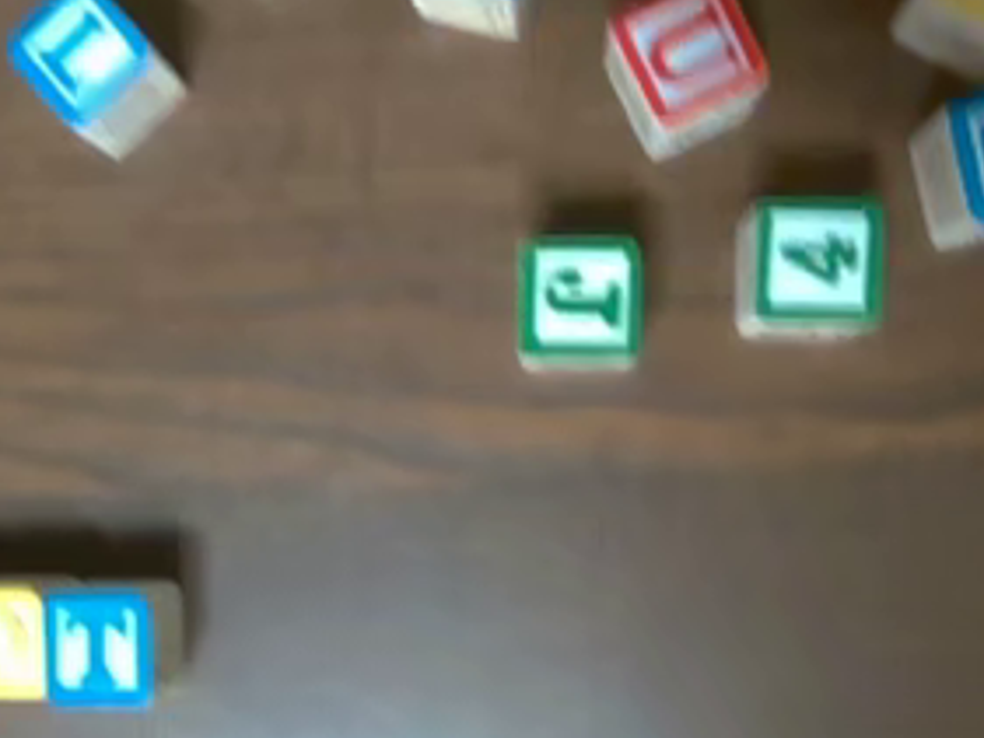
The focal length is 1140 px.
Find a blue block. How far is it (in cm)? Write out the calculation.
Pixel: (82, 50)
Opposite edges: (38, 10), (120, 92)
Span in pixels = sqrt((120 - 38)**2 + (92 - 10)**2) = 116 px
Real span ~ 3.2 cm
Depth = focal length * real span / span in pixels = 1140 * 3.2 / 116 = 31.4 cm
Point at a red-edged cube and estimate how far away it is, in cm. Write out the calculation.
Pixel: (688, 71)
Opposite edges: (622, 94), (752, 34)
Span in pixels = sqrt((752 - 622)**2 + (94 - 34)**2) = 143 px
Real span ~ 3.4 cm
Depth = focal length * real span / span in pixels = 1140 * 3.4 / 143 = 27.1 cm
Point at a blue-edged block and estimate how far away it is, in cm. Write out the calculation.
Pixel: (99, 613)
Opposite edges: (99, 589), (99, 708)
Span in pixels = 708 - 589 = 119 px
Real span ~ 3.3 cm
Depth = focal length * real span / span in pixels = 1140 * 3.3 / 119 = 31.6 cm
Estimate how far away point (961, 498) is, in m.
0.306
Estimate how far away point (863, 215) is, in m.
0.277
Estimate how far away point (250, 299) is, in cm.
33.0
